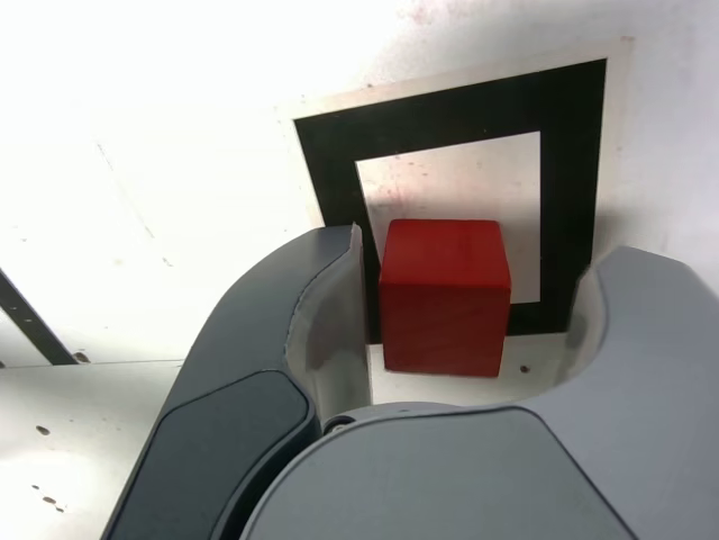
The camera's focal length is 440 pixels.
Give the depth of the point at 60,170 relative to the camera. 0.176 m.
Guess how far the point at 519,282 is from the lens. 0.174 m.
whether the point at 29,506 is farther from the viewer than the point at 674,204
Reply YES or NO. YES.
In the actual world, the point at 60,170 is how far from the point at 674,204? 0.231 m.
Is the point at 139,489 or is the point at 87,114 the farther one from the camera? The point at 87,114.
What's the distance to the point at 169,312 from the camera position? 0.214 m.
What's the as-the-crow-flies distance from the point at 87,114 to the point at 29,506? 0.398 m.
